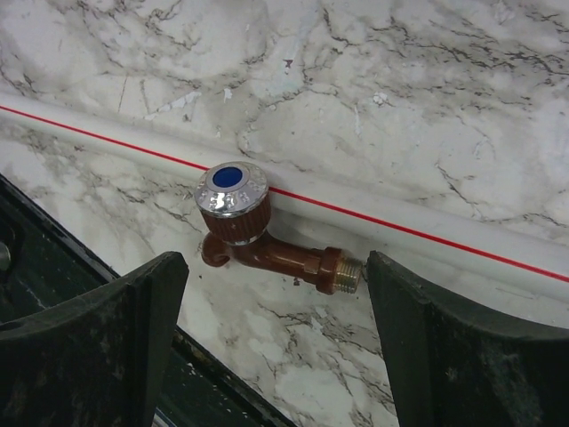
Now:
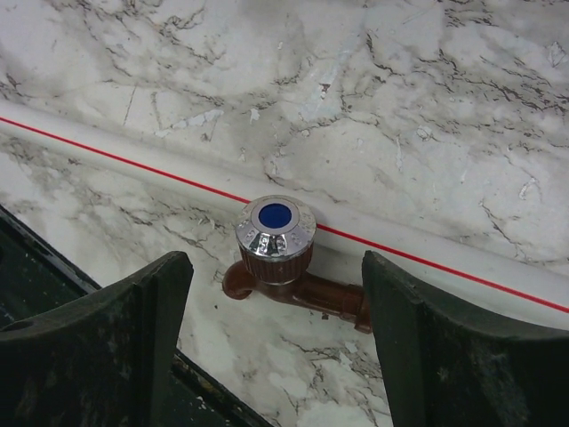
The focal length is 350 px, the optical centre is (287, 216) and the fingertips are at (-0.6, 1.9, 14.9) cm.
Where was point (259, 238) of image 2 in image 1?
[211, 196]
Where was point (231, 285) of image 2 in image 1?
[208, 252]
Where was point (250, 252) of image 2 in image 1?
[204, 210]
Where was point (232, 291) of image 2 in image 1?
[209, 258]
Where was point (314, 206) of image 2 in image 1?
[276, 174]
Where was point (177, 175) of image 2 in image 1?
[159, 152]
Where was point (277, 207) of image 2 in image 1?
[231, 170]
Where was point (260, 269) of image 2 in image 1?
[217, 228]
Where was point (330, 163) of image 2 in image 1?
[295, 134]
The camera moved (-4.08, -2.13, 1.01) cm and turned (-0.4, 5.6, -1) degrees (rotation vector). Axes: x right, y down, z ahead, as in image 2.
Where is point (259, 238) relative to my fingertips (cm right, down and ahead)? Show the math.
Same point in image 1: (211, 196)
Lens distortion: small
Without the rotation = (211, 196) rotated by (0.4, -5.6, 1) degrees = (175, 191)
Disparity in x = 175 - 259 = -84 px
Pixels from centre = 175 - 287 = -112 px
Depth = (focal length · move right - pixels from centre · move ahead) / disparity = (350 · (-4.08) - (-112) · 1.01) / (-84) = (-1428 - (-113.12)) / (-84) = -1314.88 / (-84) = 15.7 cm
Right of the camera = (x - centre x) · depth / focal length = (259 - 287) · 15.7 / 350 = -1.3 cm
Down from the camera = (y - centre y) · depth / focal length = (238 - 216) · 15.7 / 350 = 1.0 cm
Offset = (right, down, depth) - fingertips = (-1.3, 1.0, 15.7) - (-0.6, 1.9, 14.9) = (-0.7, -0.9, 0.8) cm
Would the fingertips close on that exact spot? maybe
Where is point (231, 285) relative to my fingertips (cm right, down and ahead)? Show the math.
Same point in image 1: (208, 252)
Lens distortion: small
Without the rotation = (208, 252) rotated by (0.4, -5.6, 1) degrees = (171, 249)
Disparity in x = 171 - 231 = -60 px
Pixels from centre = 171 - 287 = -116 px
Depth = (focal length · move right - pixels from centre · move ahead) / disparity = (350 · (-4.08) - (-116) · 1.01) / (-60) = (-1428 - (-117.16)) / (-60) = -1310.84 / (-60) = 21.8 cm
Right of the camera = (x - centre x) · depth / focal length = (231 - 287) · 21.8 / 350 = -3.5 cm
Down from the camera = (y - centre y) · depth / focal length = (285 - 216) · 21.8 / 350 = 4.3 cm
Offset = (right, down, depth) - fingertips = (-3.5, 4.3, 21.8) - (-0.6, 1.9, 14.9) = (-2.9, 2.4, 6.9) cm
Would the fingertips close on that exact spot? no
